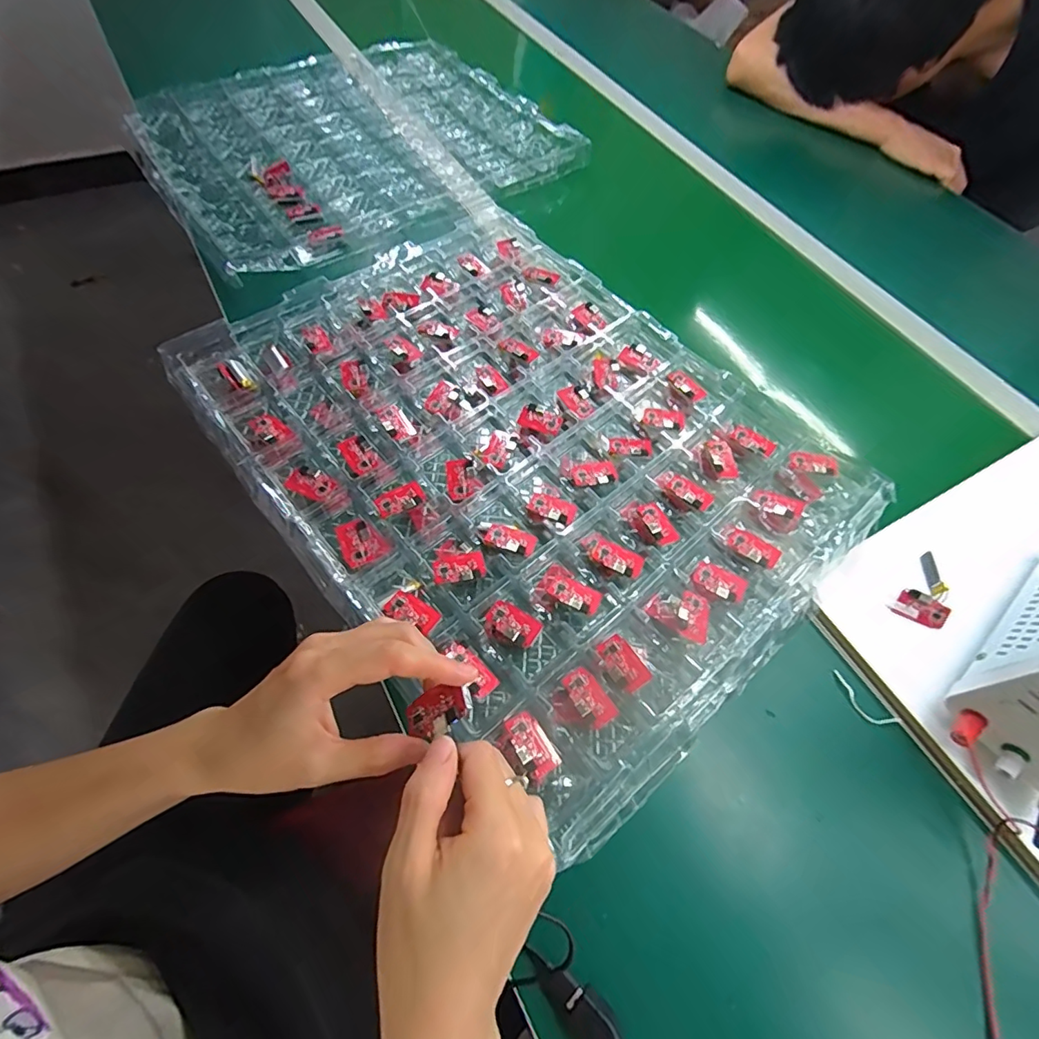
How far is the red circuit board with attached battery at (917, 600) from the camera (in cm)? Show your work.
Edges: (932, 552), (893, 613)
Actual size ≈ 5.5 cm
Size in the image = √((932 - 893)² + (613 - 552)²) = 72 px
Focal length ≈ 510 px
Distance = focal length × actual size / size in the image = 510 × 5.5 / 72 = 39.0 cm
